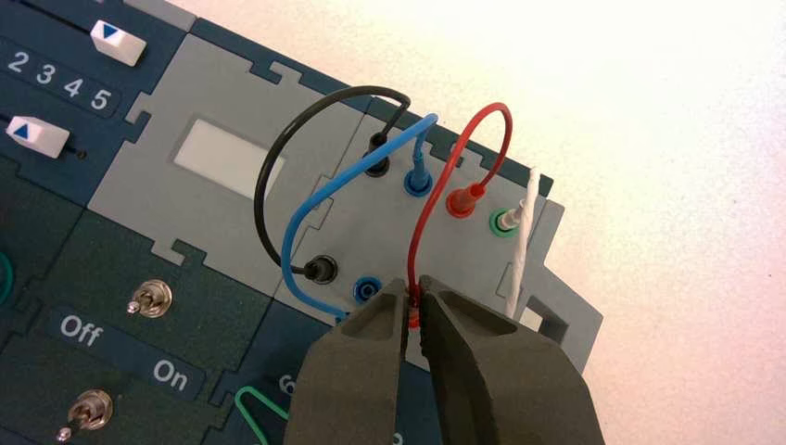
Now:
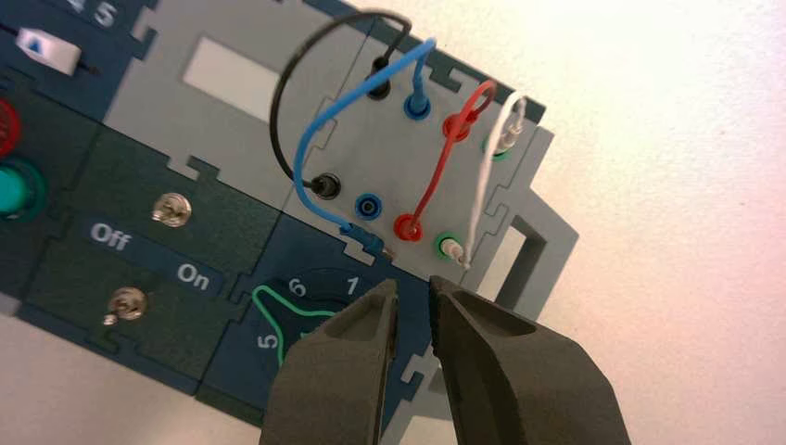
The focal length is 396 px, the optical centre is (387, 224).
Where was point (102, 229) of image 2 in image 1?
[72, 322]
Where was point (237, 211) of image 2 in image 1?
[224, 299]
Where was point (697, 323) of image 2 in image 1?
[747, 413]
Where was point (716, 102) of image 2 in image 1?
[723, 171]
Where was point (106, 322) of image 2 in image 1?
[60, 437]
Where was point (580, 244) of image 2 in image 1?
[603, 325]
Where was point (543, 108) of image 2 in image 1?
[551, 182]
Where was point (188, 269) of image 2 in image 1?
[165, 366]
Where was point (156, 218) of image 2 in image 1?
[133, 308]
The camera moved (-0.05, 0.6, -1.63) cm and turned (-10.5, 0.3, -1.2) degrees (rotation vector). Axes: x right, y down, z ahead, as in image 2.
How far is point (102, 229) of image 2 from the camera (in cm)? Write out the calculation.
Same point in image 1: (72, 322)
Lens distortion: small
Corrected for the turn = (72, 322) rotated by (10.5, -0.3, 1.2) degrees = (76, 241)
Parallax in x = 76 - 102 = -26 px
Pixels from centre = 76 - 387 = -311 px
Depth = (focal length * move right - pixels from centre * move ahead) / parallax = (396 * (-0.05) - (-311) * (-1.63)) / (-26) = (-19.8 - 506.93) / (-26) = -526.73 / (-26) = 20.3 cm
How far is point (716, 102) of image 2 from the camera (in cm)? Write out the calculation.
Same point in image 1: (723, 171)
Lens distortion: small
Corrected for the turn = (723, 171) rotated by (10.5, -0.3, 1.2) degrees = (735, 102)
Parallax in x = 735 - 716 = 19 px
Pixels from centre = 735 - 387 = 348 px
Depth = (focal length * move right - pixels from centre * move ahead) / parallax = (396 * (-0.05) - 348 * (-1.63)) / 19 = (-19.8 - (-567.24)) / 19 = 547.44 / 19 = 28.8 cm
